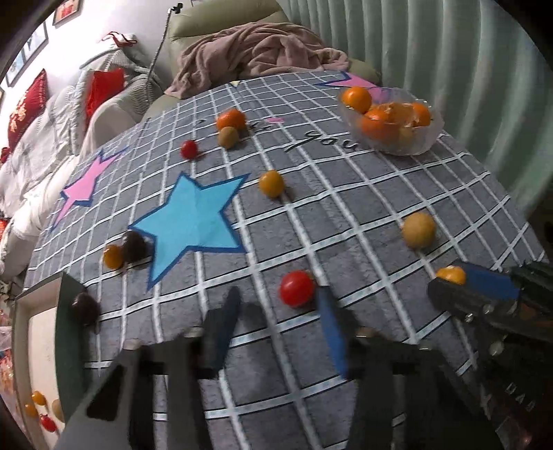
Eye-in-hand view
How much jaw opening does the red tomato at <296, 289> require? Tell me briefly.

About 21mm, judging by the image.

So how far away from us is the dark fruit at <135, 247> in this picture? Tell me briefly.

151mm.

